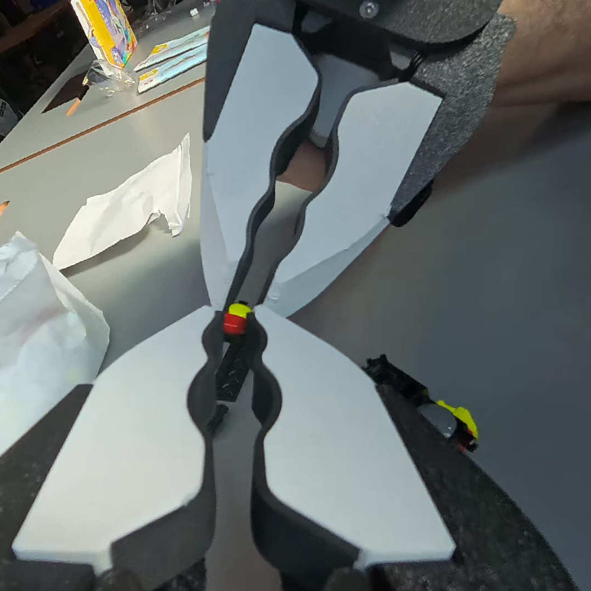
range to the point at (175, 108) ... 61.1 cm
more remote of the point at (248, 246) and the point at (319, 433) ... The point at (248, 246)
the point at (60, 427) depth estimate ... 7.7 cm
spatial distance the point at (319, 433) to the point at (175, 108) ... 61.9 cm
farthest of the point at (228, 224) and the point at (433, 489) ... The point at (228, 224)
